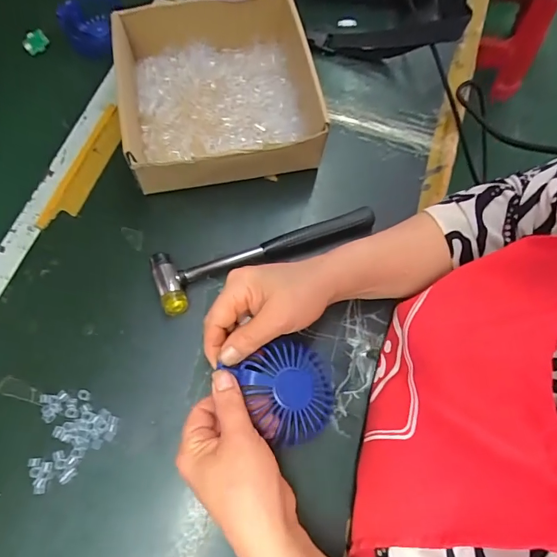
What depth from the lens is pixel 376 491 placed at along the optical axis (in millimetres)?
291

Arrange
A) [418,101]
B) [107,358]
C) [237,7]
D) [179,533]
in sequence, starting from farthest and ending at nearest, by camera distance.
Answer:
1. [418,101]
2. [237,7]
3. [107,358]
4. [179,533]

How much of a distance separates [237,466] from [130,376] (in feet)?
0.500

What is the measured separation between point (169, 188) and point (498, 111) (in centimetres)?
159.0

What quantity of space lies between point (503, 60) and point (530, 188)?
118.2cm

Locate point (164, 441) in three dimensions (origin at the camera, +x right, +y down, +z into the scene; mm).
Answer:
(-104, 149, 355)

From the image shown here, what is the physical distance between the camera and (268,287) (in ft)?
1.068

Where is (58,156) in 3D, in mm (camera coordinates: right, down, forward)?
(-251, -138, 454)

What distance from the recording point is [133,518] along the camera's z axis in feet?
1.077

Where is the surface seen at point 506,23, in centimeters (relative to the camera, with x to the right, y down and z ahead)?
(74.2, -83.2, 142.9)

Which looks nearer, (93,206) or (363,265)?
(363,265)

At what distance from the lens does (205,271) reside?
1.317 feet

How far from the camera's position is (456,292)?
329 millimetres

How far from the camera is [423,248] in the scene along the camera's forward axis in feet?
1.214

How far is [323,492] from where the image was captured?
35.4cm

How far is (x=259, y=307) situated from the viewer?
1.081 ft

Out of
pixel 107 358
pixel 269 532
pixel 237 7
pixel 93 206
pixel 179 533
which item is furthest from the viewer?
pixel 237 7

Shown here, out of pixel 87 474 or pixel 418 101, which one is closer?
pixel 87 474

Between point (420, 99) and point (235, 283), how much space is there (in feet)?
1.207

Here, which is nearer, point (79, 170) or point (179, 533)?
point (179, 533)

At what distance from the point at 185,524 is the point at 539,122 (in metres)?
1.921

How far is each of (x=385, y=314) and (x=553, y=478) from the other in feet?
0.737

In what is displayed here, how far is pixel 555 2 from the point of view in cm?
114.7
